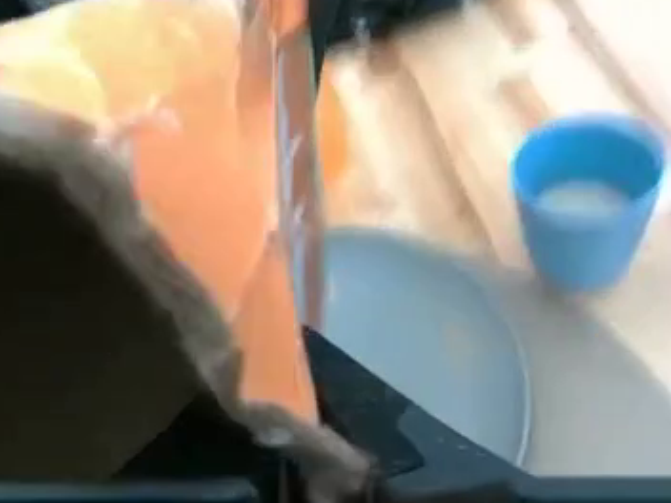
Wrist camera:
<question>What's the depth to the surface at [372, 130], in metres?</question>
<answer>0.580 m</answer>
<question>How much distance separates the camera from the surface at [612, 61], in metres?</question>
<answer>0.556 m</answer>
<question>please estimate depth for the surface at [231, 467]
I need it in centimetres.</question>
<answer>6.0 cm</answer>
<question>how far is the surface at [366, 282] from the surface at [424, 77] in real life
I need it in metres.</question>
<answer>0.232 m</answer>
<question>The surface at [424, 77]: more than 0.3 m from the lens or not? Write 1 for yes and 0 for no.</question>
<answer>1</answer>
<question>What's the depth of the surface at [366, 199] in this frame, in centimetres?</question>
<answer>53.4 cm</answer>
